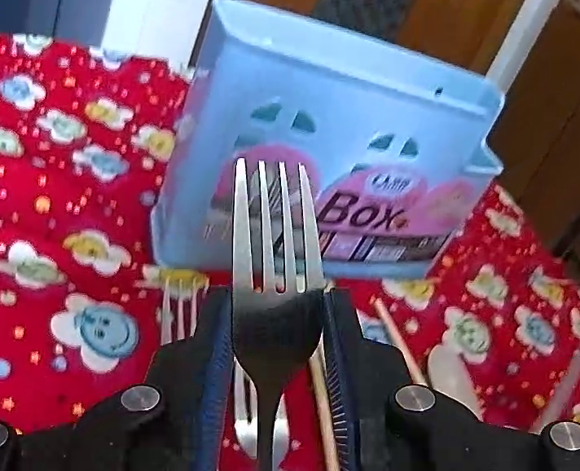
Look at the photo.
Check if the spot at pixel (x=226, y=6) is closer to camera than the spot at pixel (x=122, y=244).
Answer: Yes
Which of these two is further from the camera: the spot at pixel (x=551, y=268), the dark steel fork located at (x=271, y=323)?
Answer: In terms of distance to the camera, between the spot at pixel (x=551, y=268) and the dark steel fork located at (x=271, y=323) the larger belongs to the spot at pixel (x=551, y=268).
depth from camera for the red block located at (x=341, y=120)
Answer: I don't see the red block anywhere in the frame.
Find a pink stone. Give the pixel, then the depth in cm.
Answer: I can't spot any pink stone.
